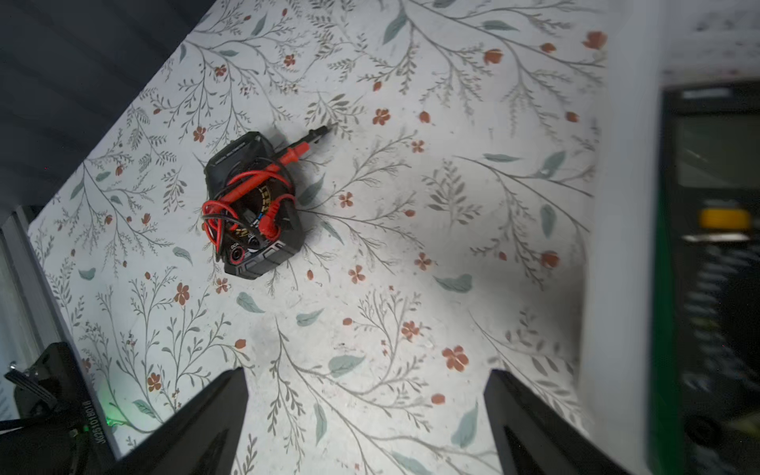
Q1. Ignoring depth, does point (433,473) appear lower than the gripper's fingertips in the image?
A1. Yes.

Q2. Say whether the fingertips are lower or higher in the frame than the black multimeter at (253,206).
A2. Lower.

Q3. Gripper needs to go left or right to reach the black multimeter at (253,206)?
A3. Left.

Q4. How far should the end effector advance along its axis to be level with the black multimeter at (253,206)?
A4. 14 centimetres.

